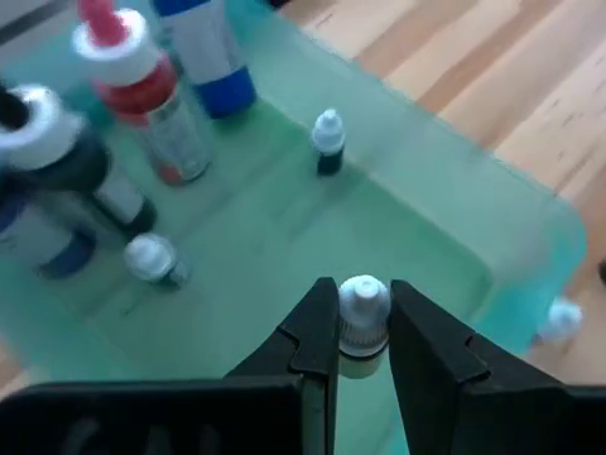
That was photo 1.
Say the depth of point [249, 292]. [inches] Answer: Close to 9.0 in.
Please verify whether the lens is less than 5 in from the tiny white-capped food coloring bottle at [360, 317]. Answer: yes
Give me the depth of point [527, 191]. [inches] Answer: Approximately 9.6 in.
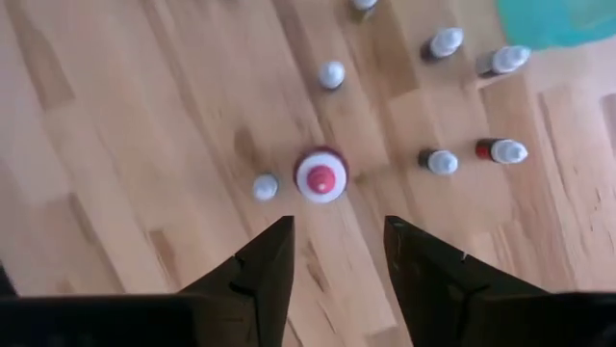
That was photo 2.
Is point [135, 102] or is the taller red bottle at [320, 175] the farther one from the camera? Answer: It's point [135, 102].
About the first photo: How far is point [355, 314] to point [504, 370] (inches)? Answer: roughly 1.6 in
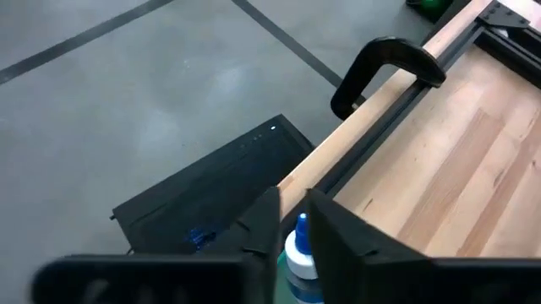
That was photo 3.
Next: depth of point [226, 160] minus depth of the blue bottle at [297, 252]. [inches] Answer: 18.5 in farther.
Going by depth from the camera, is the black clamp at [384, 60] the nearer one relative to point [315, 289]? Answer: no
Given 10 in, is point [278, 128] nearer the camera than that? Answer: no
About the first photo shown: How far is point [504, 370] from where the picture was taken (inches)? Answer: That's 2.3 in.
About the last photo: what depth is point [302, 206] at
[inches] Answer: Point [302, 206] sits about 9.3 in away.
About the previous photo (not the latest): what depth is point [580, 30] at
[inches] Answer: It's about 9.9 in away.
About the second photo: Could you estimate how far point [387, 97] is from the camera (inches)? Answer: It's about 10.2 in away.
